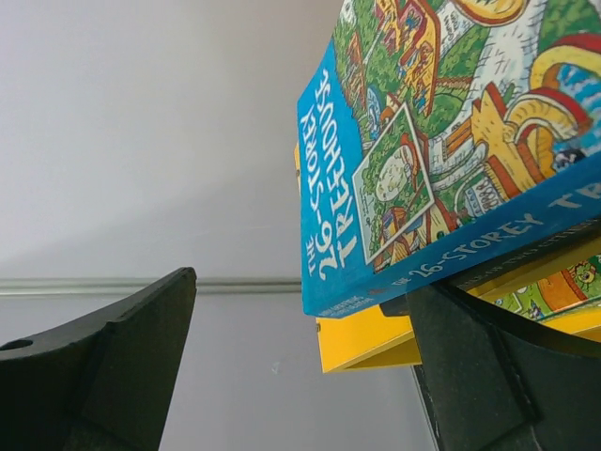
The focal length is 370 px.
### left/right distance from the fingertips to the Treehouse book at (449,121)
Right: 0.04 m

